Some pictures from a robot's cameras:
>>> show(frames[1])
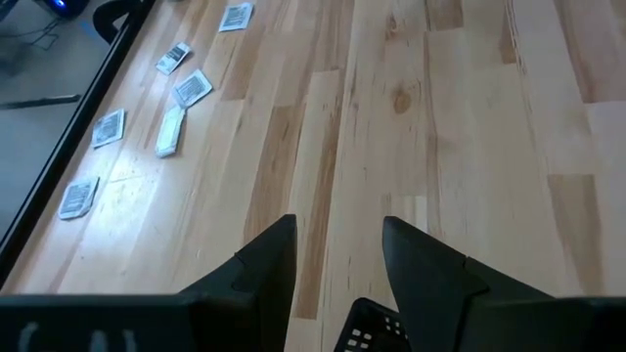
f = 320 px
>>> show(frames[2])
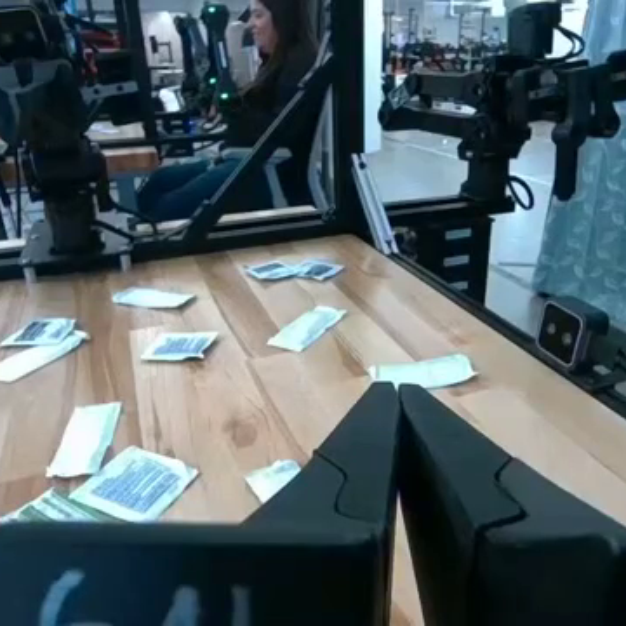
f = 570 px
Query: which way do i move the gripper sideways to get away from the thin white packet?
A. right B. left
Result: A
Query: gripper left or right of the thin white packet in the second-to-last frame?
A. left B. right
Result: B
